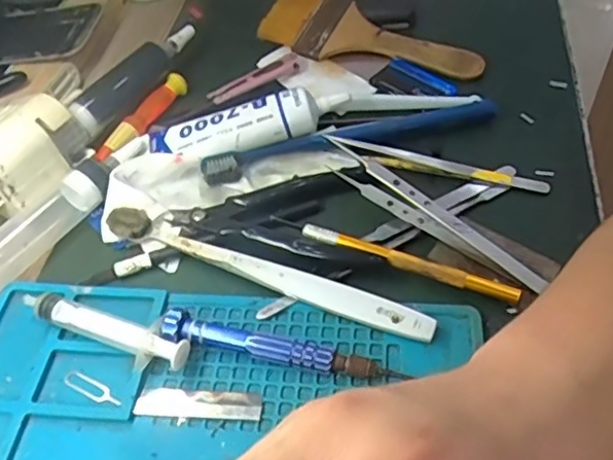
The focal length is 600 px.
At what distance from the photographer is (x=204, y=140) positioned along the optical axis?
1.206 ft

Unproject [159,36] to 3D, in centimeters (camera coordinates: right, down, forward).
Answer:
(-11.8, -15.6, 49.0)

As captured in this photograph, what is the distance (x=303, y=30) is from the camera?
0.448m

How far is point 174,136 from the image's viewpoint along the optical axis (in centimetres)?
37.9

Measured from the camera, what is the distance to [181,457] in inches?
10.50

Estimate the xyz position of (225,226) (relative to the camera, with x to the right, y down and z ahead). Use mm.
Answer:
(-44, -2, 333)

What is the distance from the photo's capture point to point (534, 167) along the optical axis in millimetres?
358

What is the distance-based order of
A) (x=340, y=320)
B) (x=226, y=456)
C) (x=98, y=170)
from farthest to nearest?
1. (x=98, y=170)
2. (x=340, y=320)
3. (x=226, y=456)

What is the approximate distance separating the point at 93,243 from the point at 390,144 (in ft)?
0.601

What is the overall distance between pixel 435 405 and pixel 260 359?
0.151 meters

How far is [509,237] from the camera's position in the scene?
32.6cm

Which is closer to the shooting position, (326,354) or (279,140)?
(326,354)

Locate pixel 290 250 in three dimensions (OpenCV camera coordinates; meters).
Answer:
(-0.008, 0.011, 0.324)

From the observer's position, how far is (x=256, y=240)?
0.327 m

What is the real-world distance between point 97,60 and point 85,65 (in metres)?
0.011

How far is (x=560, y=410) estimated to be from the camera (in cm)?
16.9

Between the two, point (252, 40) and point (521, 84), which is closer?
point (521, 84)

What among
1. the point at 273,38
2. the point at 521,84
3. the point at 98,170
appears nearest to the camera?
the point at 98,170

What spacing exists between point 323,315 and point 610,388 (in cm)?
14.8

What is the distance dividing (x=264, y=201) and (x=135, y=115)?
11.5 cm

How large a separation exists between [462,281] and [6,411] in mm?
224

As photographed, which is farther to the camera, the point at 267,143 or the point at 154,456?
the point at 267,143

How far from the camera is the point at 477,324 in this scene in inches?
11.63
